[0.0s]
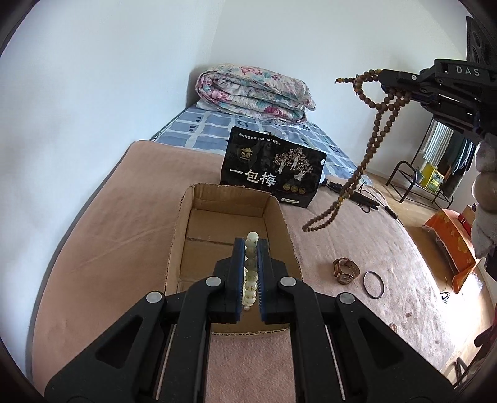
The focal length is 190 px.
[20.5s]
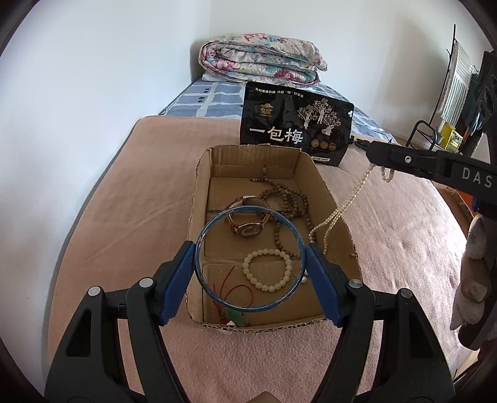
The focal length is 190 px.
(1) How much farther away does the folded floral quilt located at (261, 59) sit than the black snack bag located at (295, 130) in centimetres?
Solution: 50.5
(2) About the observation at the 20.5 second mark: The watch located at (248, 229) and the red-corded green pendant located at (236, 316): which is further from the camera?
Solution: watch
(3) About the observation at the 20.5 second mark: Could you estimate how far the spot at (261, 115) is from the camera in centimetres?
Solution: 35.7
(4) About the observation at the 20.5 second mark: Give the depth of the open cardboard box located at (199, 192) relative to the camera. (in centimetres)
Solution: 24.4
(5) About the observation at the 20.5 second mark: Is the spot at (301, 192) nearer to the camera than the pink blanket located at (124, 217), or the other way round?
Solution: pink blanket located at (124, 217)
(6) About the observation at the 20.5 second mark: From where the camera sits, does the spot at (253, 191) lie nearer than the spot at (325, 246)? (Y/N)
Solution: N
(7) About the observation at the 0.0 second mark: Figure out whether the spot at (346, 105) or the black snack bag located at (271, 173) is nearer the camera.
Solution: black snack bag located at (271, 173)
